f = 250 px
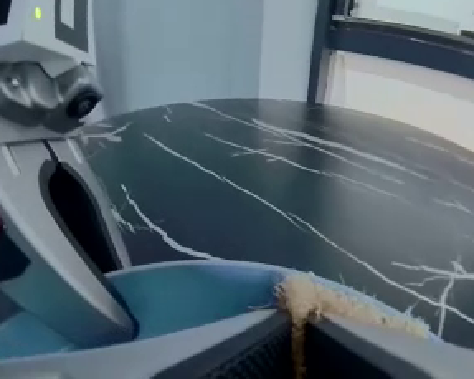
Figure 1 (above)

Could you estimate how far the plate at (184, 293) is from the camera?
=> 12.4 cm.
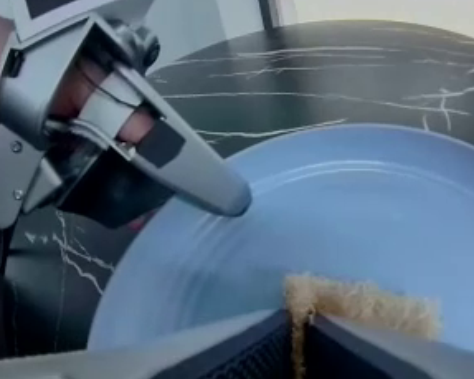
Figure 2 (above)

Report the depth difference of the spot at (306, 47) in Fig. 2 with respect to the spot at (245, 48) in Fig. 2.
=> -8.3 cm.
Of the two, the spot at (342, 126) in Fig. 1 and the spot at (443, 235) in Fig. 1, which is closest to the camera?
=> The spot at (443, 235) in Fig. 1.
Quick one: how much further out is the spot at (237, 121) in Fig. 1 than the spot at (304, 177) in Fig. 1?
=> 16.3 cm.
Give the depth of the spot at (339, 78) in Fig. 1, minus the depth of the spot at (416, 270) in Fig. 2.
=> 63.4 cm.
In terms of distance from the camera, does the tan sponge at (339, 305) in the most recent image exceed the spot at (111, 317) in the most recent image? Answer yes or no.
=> No.
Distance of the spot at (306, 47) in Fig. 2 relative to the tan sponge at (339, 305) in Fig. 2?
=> 43.5 cm.
